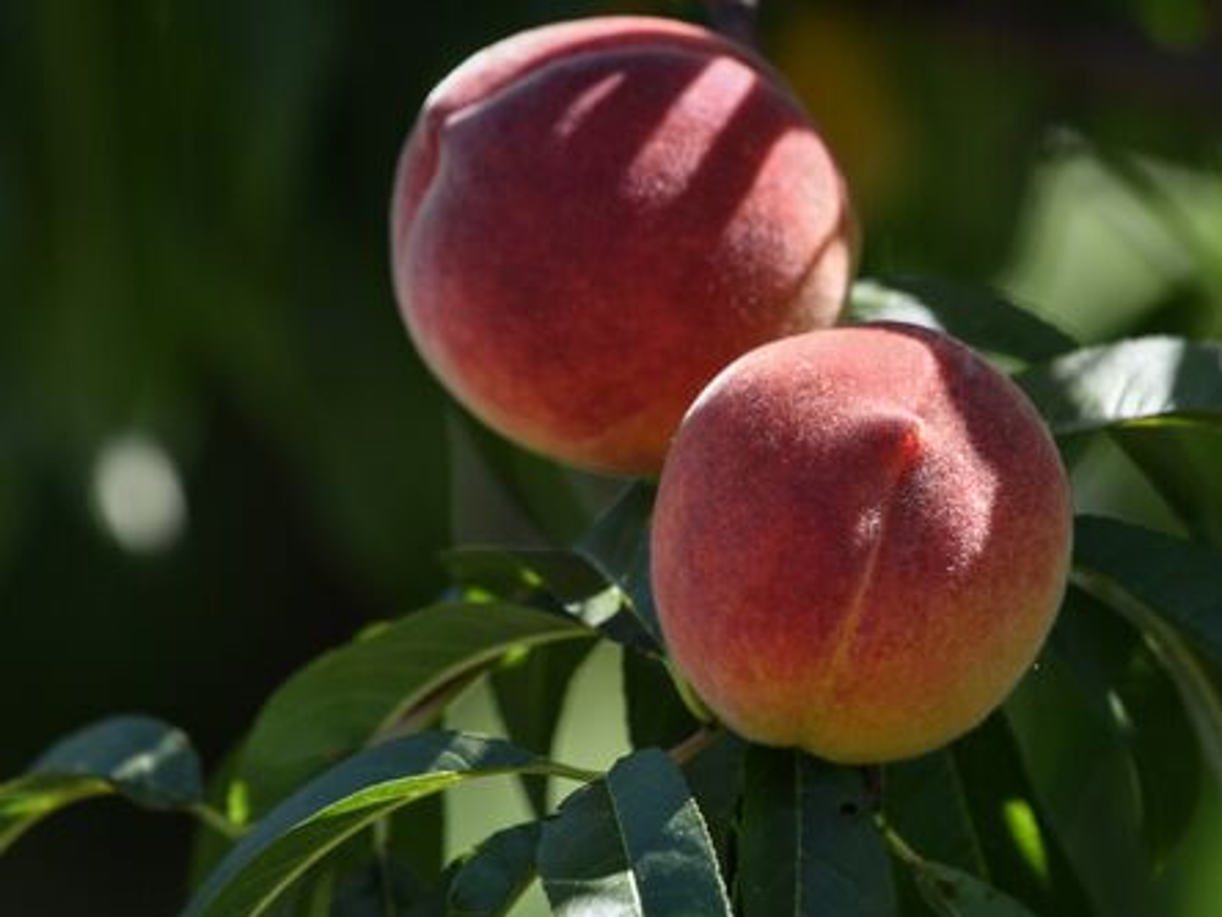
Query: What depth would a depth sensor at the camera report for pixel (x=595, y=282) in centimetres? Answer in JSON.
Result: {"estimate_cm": 65}
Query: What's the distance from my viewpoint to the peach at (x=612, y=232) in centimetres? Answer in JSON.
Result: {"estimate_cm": 65}
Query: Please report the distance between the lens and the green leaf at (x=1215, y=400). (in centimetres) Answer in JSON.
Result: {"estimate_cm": 65}
